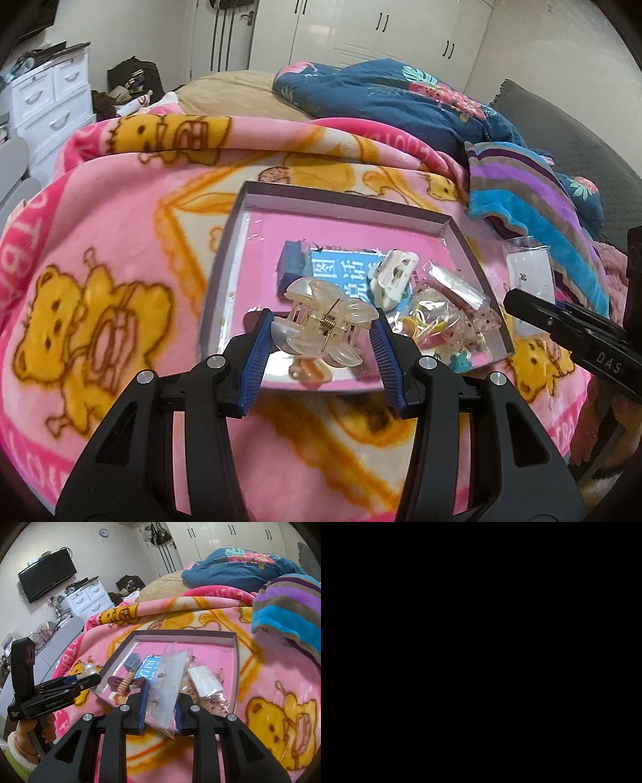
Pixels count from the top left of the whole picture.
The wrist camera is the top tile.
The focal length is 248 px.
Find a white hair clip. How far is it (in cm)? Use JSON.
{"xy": [391, 281], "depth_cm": 23.7}
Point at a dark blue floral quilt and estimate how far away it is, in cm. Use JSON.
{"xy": [381, 95], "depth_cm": 50.5}
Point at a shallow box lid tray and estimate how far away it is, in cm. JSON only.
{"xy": [225, 256], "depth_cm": 22.2}
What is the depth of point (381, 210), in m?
0.329
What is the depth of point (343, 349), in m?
0.097
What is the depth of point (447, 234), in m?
0.346
